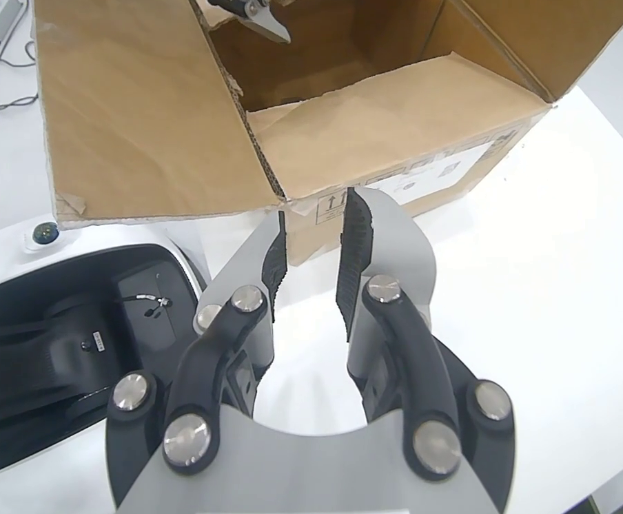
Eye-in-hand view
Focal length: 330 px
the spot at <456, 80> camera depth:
26.1 centimetres
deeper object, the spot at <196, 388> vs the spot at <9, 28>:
The spot at <9, 28>
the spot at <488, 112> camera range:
24.0 centimetres
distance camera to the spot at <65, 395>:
63.6 centimetres
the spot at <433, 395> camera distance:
6.7 centimetres
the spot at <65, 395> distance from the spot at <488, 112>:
81.2 centimetres
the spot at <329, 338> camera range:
34.4 centimetres
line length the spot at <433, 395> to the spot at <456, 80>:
28.0 centimetres
